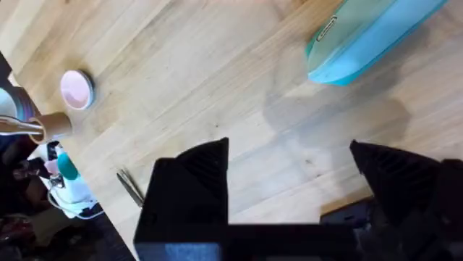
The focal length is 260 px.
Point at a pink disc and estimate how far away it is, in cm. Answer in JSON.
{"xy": [76, 88], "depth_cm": 56.1}
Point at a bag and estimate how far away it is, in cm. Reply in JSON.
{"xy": [369, 32], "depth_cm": 27.4}
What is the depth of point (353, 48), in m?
0.293
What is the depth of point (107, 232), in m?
1.816
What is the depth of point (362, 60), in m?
0.309
